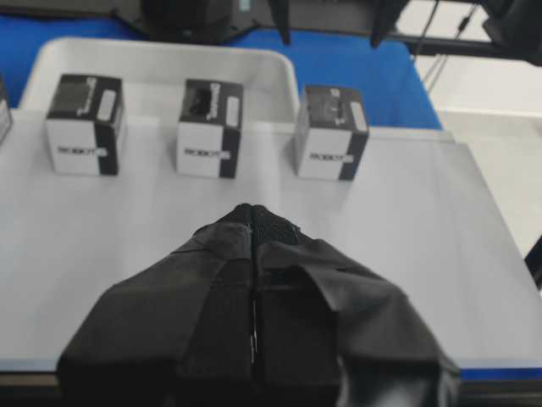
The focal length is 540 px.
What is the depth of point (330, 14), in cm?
79.9
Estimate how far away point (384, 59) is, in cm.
72.6
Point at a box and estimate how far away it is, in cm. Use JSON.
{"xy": [331, 131], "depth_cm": 42.1}
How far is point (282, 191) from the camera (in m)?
0.442
